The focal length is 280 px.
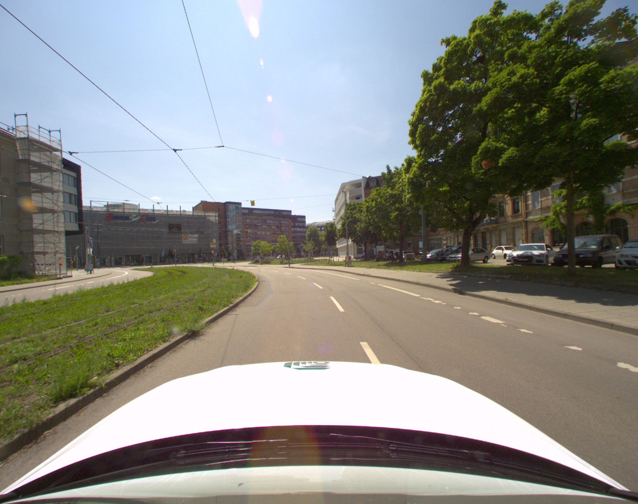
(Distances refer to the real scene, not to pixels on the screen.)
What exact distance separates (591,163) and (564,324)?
7.74 meters

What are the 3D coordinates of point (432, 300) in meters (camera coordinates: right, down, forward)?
(3.75, 1.62, 9.58)

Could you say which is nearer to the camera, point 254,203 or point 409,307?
point 409,307

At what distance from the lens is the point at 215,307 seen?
300 inches

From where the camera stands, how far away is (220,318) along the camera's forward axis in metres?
6.76

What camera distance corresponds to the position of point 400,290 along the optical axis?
12371 mm

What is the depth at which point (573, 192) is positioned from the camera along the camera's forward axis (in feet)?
36.0

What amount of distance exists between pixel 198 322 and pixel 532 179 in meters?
12.9

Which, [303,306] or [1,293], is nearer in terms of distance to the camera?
[303,306]

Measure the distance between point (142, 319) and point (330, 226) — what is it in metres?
35.3

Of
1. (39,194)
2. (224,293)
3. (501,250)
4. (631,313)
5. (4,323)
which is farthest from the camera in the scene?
(501,250)

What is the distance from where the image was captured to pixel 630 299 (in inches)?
302

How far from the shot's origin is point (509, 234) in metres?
37.1

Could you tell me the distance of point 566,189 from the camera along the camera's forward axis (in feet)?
36.6

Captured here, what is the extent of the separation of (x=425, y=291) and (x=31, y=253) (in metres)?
31.5

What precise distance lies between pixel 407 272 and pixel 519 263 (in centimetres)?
649

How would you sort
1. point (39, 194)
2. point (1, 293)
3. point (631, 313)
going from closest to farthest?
point (631, 313), point (1, 293), point (39, 194)

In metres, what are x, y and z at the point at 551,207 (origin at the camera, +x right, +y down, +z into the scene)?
(24.15, -4.59, 30.82)

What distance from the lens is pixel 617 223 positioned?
98.9 ft

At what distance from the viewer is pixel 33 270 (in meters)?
21.3

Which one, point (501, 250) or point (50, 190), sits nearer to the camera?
point (50, 190)

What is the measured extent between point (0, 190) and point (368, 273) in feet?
104

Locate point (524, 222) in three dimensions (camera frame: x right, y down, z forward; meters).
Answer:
(24.16, -3.45, 34.79)
